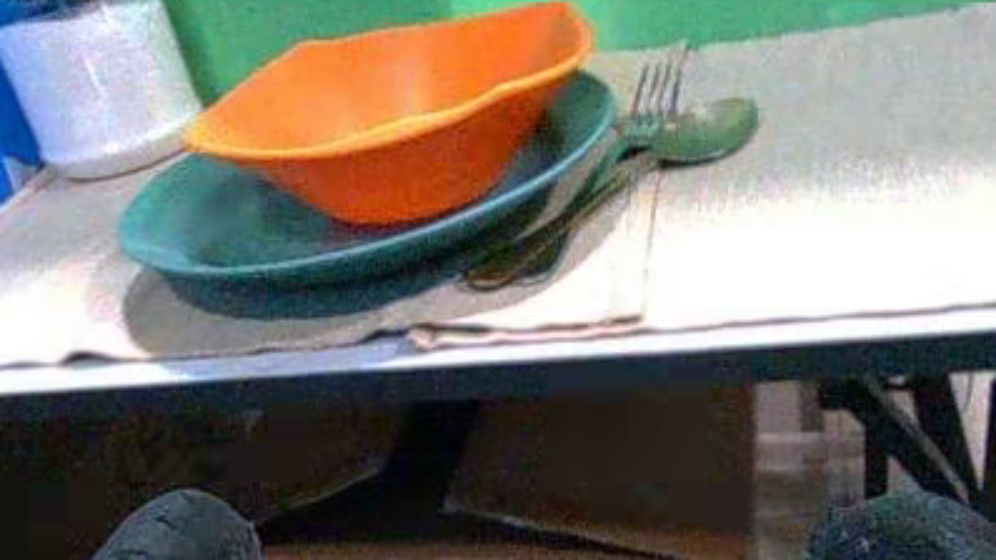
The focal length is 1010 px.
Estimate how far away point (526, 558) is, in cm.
54.5
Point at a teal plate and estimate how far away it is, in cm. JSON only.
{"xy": [208, 223], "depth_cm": 49.4}
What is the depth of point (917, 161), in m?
0.436
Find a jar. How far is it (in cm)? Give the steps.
Position in the image: (76, 16)
Endpoints: (0, 57), (162, 5)
Size in the image = √((162 - 0)² + (57 - 5)²) = 170 px
Actual size ≈ 10.2 cm
Depth = focal length × actual size / size in the image = 1010 × 10.2 / 170 = 60.6 cm
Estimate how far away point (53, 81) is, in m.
0.605
